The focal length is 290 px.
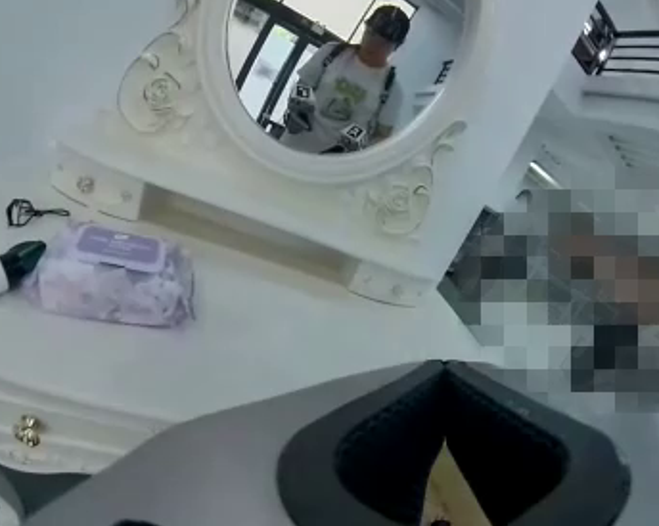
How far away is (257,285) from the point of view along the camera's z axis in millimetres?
480

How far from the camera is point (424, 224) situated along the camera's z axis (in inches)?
25.86

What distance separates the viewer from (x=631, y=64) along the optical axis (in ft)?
4.959

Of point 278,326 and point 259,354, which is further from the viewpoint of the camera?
point 278,326

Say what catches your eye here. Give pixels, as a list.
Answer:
- oval mirror (347, 25)

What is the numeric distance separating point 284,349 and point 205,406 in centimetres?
12.8

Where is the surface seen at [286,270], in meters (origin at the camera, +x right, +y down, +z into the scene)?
(-0.078, 0.014, 0.552)

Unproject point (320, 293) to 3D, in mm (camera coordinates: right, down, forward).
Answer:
(-16, 54, 533)

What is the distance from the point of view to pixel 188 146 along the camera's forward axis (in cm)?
51.9

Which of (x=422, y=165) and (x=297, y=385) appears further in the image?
(x=422, y=165)

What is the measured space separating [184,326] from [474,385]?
345 millimetres

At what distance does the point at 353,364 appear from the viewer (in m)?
0.406

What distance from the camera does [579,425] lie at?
50mm

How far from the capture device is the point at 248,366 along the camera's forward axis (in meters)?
0.341

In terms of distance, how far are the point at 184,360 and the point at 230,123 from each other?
1.277 feet

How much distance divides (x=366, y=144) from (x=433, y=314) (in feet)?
1.319

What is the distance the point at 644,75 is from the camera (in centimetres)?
139.5

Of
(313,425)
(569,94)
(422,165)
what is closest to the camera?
(313,425)
